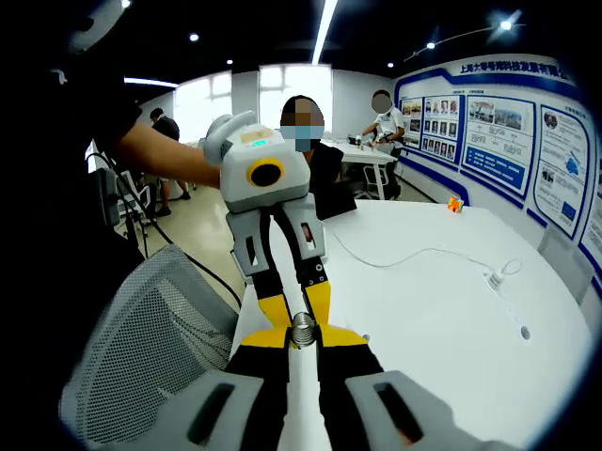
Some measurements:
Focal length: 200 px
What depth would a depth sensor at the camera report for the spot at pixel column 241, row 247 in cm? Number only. 16.2
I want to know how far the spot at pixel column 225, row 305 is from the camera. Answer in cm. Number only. 29.8
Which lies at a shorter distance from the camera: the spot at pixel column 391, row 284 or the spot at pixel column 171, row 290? spot at pixel column 171, row 290
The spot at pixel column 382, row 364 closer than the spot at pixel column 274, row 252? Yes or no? Yes
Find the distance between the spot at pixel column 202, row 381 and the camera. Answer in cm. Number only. 4.5
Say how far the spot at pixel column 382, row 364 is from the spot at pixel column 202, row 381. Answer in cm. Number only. 27.1
